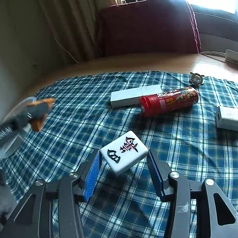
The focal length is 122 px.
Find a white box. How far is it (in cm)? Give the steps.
Position in the image: (134, 98)
Edges: (110, 100), (162, 91)
Span in the image = √((162 − 110)² + (100 − 91)²) = 53 px
True span ≈ 9.0 cm
Depth = focal length × true span ÷ span in the image = 122 × 9.0 ÷ 53 = 20.7 cm
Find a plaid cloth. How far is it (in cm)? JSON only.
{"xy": [193, 159], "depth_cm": 12.3}
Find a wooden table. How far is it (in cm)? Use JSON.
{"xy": [144, 62], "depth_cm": 33.4}
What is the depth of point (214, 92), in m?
0.189
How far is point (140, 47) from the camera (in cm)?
43.2
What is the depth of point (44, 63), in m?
0.613
